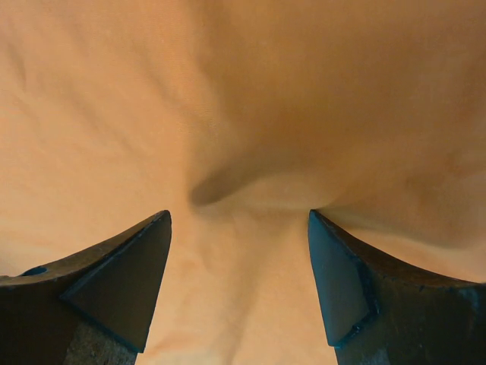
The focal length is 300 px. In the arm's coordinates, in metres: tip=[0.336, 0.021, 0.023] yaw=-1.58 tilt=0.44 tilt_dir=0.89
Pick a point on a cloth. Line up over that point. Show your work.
Cloth: at (237, 115)
Where the gripper would land: (247, 202)
Gap right in the picture ≈ -0.004 m
Gap up in the picture ≈ 0.049 m
Picture right, in the arm's axes = (cos(yaw), sin(yaw)) = (cos(-1.58), sin(-1.58)) = (-0.009, -1.000)
Picture up, in the arm's axes = (-sin(yaw), cos(yaw)) = (1.000, -0.009)
Move = gap right * picture right + gap up * picture up = -0.004 * (-0.009, -1.000) + 0.049 * (1.000, -0.009) = (0.049, 0.004) m
Goal = tip + move = (0.336, 0.021) + (0.049, 0.004) = (0.385, 0.025) m
Length of the move = sqrt(0.049^2 + 0.004^2) = 0.049 m
Already lined up (within 0.02 m)? 0.049 >= 0.02, so no
